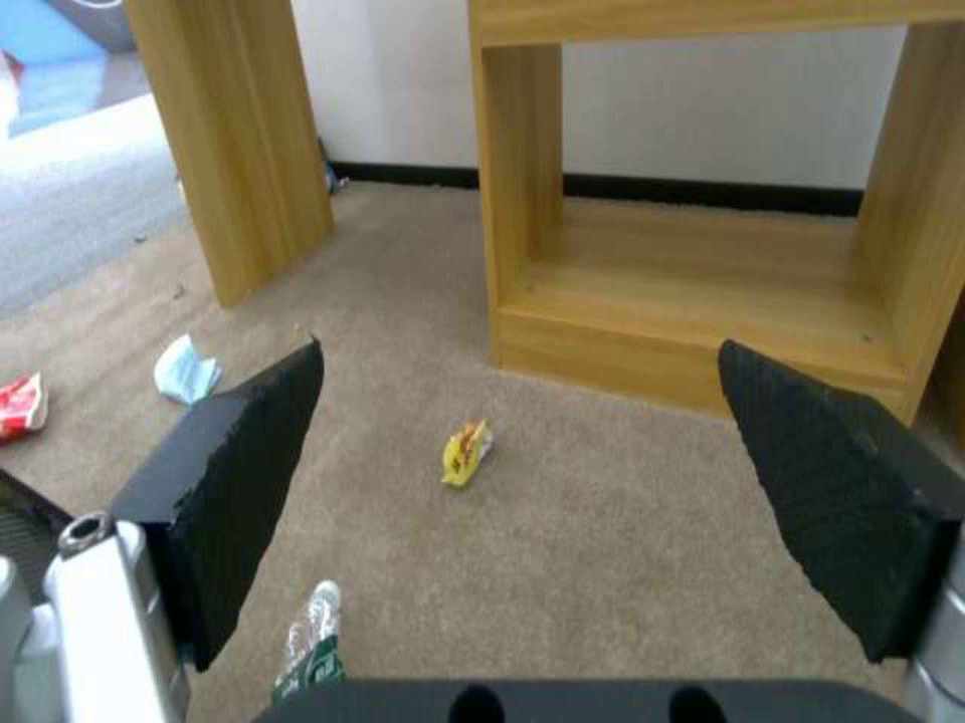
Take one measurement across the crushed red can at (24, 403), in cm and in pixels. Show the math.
Physical size: about 10.3 cm
Edge pixels: (24, 377), (24, 435)
Size in the image = 435 - 377 = 58 px
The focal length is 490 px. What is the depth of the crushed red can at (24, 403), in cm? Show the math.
Depth = focal length * physical size / size in the image = 490 * 10.3 / 58 = 87.0 cm
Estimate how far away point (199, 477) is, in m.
0.08
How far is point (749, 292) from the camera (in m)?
0.75
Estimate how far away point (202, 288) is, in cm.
120.1
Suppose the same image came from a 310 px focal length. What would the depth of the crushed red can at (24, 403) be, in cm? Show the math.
Depth = focal length * physical size / size in the image = 310 * 10.3 / 58 = 55.1 cm
